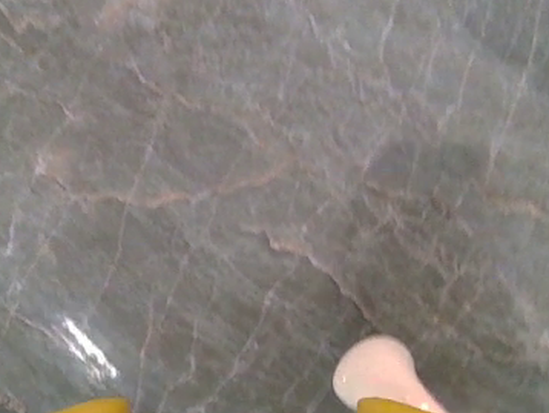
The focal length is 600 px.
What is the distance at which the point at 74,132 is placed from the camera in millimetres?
141

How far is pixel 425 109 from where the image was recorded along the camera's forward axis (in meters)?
0.124

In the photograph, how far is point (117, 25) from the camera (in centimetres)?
13.8

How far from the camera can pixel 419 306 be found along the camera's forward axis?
0.126 meters

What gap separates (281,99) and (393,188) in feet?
0.100

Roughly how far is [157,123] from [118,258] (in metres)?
0.033

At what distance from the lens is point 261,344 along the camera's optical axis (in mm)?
133

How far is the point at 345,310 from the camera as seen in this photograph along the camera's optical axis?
129mm

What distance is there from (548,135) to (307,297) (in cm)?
5.8

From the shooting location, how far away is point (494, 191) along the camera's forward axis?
0.400 feet

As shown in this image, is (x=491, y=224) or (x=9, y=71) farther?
(x=9, y=71)

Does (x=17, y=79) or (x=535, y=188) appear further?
(x=17, y=79)

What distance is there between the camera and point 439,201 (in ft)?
0.408

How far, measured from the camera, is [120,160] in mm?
139

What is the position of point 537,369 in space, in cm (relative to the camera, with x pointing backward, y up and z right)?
(-12.1, -3.2, 5.2)

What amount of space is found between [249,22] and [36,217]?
69 mm

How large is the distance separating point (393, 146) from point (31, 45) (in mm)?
90

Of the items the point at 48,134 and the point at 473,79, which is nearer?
the point at 473,79

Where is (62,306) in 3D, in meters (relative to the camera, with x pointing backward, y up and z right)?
(-0.143, -0.024, -0.052)

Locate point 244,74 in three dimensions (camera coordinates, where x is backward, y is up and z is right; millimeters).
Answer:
(-132, 29, -7)

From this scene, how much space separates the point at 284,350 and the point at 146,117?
0.201ft
